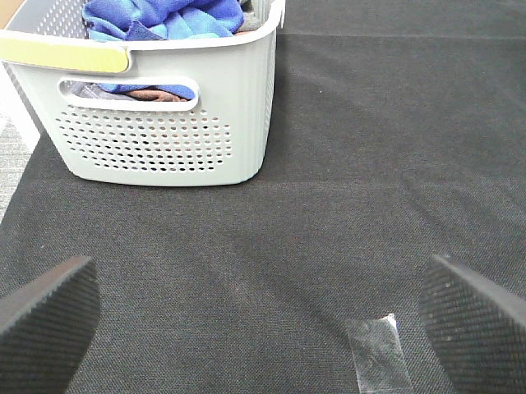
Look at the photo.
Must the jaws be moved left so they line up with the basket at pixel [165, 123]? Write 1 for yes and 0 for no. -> 1
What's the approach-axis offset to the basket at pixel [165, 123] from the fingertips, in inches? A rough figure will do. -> 11 in forward.
